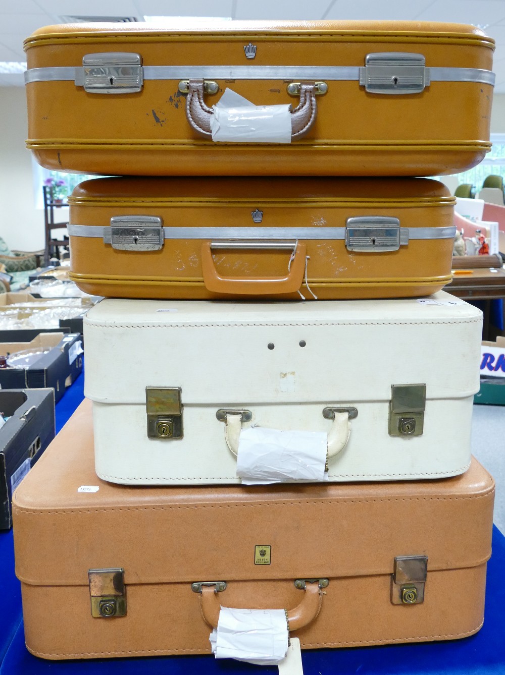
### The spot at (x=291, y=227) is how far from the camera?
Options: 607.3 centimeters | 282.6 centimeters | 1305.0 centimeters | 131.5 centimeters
131.5 centimeters

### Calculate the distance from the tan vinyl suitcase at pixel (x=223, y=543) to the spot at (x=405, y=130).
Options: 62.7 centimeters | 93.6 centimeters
62.7 centimeters

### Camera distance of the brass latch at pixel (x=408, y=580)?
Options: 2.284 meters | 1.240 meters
1.240 meters

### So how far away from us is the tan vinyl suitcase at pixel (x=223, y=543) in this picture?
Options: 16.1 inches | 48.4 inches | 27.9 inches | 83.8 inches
48.4 inches

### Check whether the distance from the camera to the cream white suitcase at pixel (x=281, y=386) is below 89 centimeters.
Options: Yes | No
No

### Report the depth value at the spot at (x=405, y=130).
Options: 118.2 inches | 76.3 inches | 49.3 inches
49.3 inches

